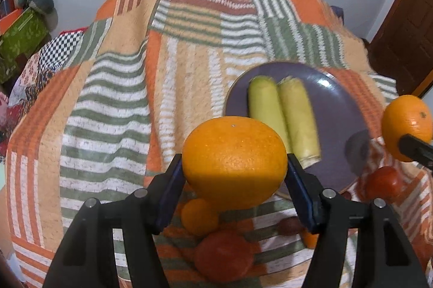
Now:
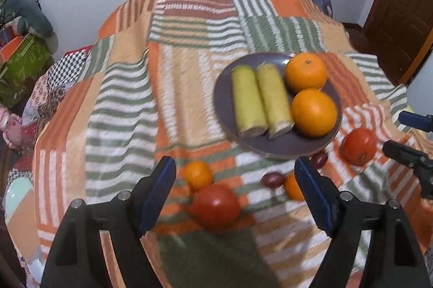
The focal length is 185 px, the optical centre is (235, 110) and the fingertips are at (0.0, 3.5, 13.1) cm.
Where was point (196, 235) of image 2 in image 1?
[197, 285]
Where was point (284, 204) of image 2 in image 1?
[299, 253]
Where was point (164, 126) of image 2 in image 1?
[158, 145]
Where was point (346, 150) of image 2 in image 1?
[371, 190]
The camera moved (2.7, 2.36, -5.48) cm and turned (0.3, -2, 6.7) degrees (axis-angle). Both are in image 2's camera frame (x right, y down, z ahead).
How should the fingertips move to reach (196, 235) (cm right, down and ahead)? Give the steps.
In image 1: (197, 285)
Lens distortion: too large to triangulate
Estimated depth: about 15.2 cm
Right of the camera: about -4.0 cm
Down from the camera: about 12.7 cm
Offset = (right, down, depth) - fingertips = (-4.0, 12.7, 15.2) - (0.0, 3.5, 13.1) = (-4.0, 9.2, 2.1) cm
Would closing now pinch that exact spot? no
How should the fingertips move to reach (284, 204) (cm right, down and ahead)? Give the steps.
In image 1: (299, 253)
Lens distortion: too large to triangulate
Estimated depth: about 17.8 cm
Right of the camera: about 5.3 cm
Down from the camera: about 10.4 cm
Offset = (right, down, depth) - fingertips = (5.3, 10.4, 17.8) - (0.0, 3.5, 13.1) = (5.3, 6.9, 4.7) cm
Would closing now pinch that exact spot? no
